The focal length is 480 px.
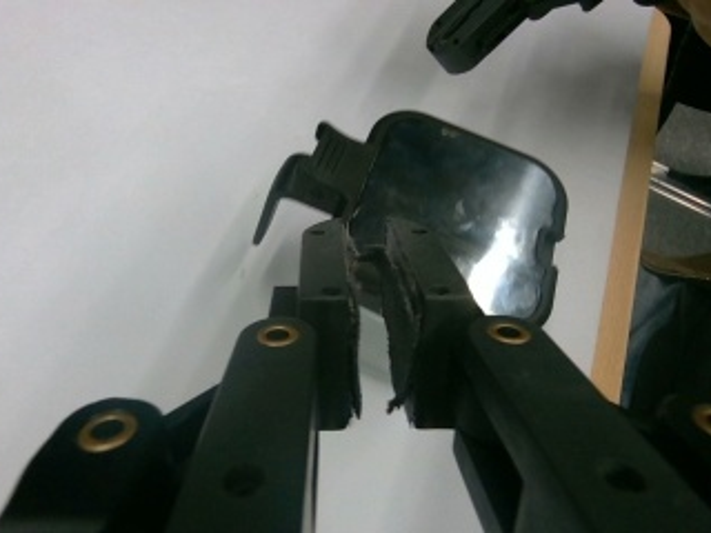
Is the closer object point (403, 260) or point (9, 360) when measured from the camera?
point (403, 260)

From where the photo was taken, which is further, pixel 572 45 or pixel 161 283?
pixel 572 45

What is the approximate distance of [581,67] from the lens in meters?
0.354

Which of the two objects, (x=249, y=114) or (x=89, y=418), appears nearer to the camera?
(x=89, y=418)

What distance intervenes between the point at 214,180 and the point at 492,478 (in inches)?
8.48

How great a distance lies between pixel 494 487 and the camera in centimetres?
6.9

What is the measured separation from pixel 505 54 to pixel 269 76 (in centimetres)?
17.0

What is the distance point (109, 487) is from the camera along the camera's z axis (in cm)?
4.9

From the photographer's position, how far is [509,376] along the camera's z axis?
66 millimetres

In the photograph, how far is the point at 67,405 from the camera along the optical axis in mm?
189

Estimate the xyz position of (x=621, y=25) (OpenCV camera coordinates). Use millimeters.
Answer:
(209, -190, 389)

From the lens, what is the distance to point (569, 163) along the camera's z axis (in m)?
0.308

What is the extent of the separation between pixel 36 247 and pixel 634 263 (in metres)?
0.317

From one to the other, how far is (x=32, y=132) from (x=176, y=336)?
0.137 metres

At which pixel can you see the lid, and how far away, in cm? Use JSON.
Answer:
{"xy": [465, 209], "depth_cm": 15.9}

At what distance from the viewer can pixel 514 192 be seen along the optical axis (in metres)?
0.163

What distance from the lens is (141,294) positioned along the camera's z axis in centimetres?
21.5

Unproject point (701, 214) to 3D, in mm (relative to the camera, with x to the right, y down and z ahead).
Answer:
(785, -119, 1130)
